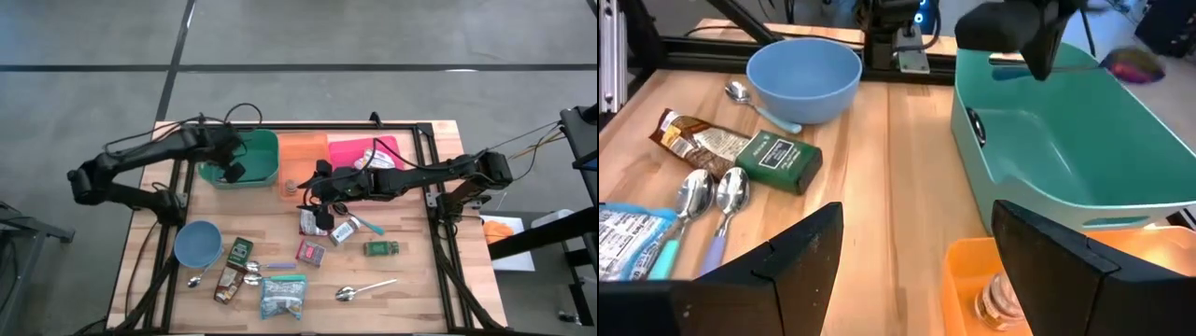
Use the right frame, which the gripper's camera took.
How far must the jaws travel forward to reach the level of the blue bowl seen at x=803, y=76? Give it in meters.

0.386m

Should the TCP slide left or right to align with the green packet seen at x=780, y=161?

left

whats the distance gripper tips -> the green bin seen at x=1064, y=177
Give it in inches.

14.6in

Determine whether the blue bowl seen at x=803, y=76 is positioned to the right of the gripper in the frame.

no

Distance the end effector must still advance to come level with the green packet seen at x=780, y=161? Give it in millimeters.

232mm

